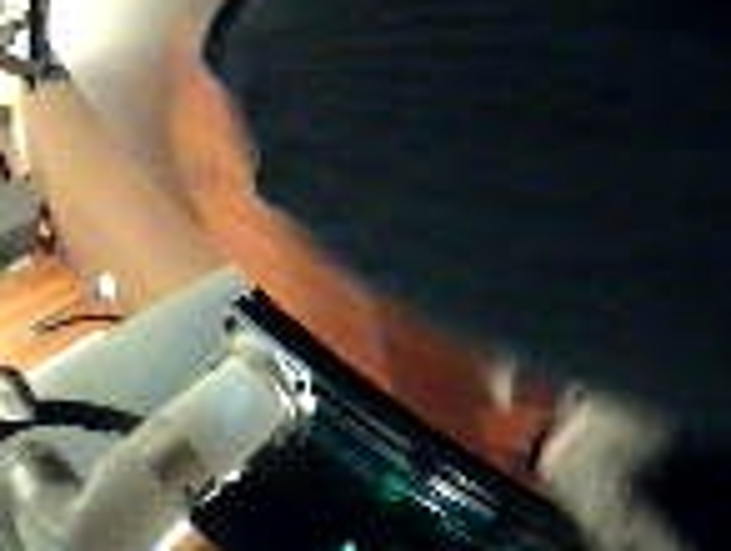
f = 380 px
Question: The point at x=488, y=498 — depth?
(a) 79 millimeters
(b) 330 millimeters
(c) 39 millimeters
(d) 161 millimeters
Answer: (b) 330 millimeters

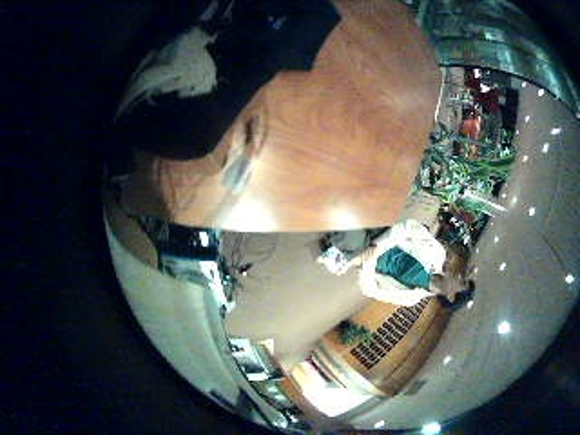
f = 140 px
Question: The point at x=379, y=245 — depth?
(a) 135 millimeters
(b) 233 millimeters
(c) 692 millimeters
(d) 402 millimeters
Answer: (c) 692 millimeters

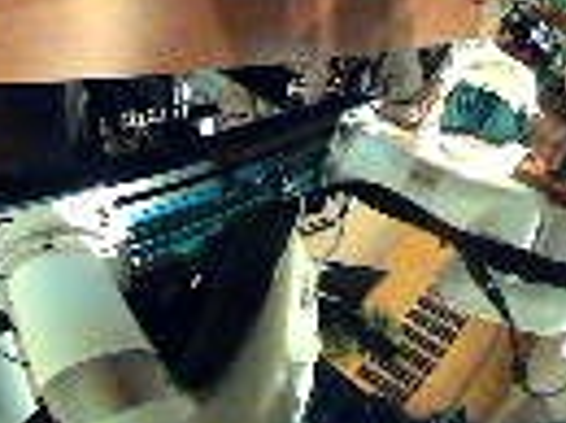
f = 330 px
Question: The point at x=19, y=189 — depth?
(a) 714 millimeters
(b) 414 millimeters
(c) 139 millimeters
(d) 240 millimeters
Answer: (d) 240 millimeters

